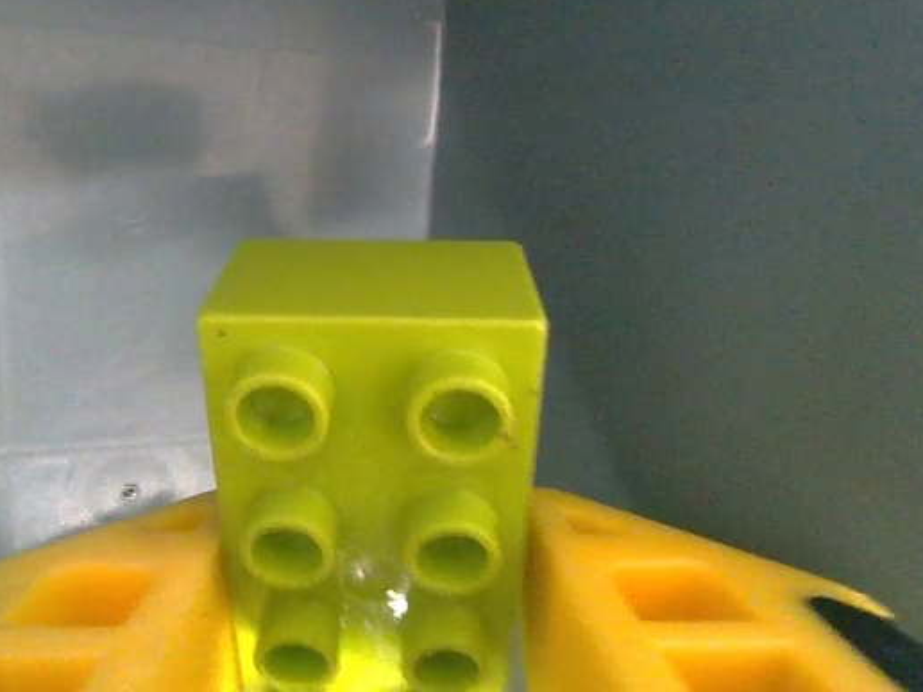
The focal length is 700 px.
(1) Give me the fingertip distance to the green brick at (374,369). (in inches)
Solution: roughly 1.4 in
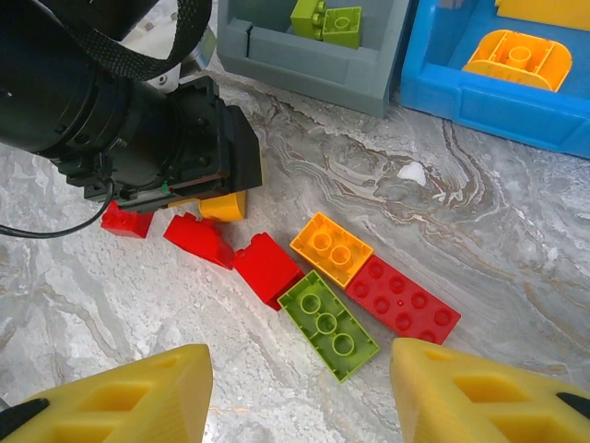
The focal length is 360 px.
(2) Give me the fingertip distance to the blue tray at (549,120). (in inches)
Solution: roughly 8.6 in
